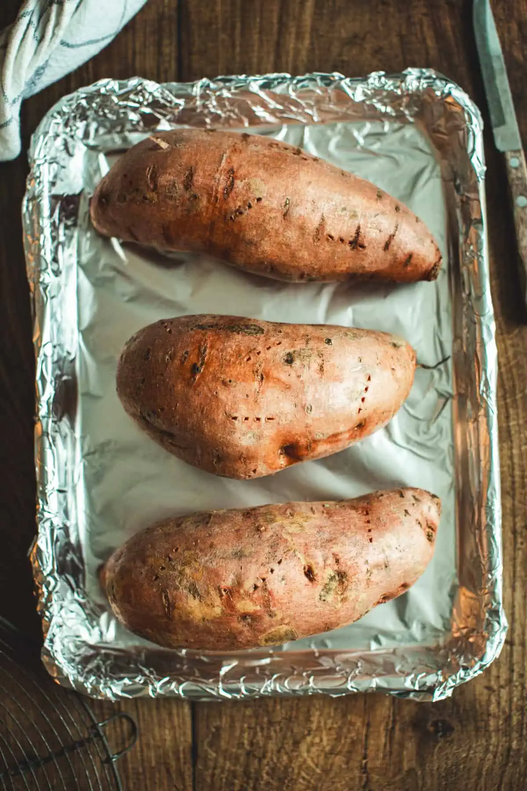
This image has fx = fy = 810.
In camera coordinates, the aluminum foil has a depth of 43.9 centimetres.
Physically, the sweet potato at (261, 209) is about 16.8 centimetres in length.
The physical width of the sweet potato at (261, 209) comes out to 6.6 centimetres.
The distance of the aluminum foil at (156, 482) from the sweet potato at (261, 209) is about 15.6 centimetres.
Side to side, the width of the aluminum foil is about 24.9 centimetres.
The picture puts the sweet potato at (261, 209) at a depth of 39.5 centimetres.
